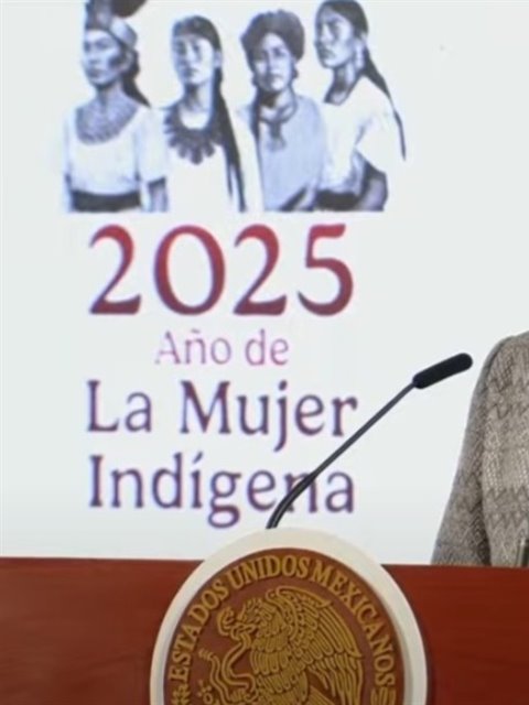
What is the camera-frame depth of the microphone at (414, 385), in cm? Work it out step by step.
Opposite edges: (266, 522), (470, 355)
True size across the line of sight ≈ 21.1 cm
Size in pixels = √((470 − 266)² + (522 − 355)²) = 264 px
Focal length ≈ 8290 px
Distance from the camera = focal length × true size / size in pixels = 8290 × 21.1 / 264 = 662.6 cm
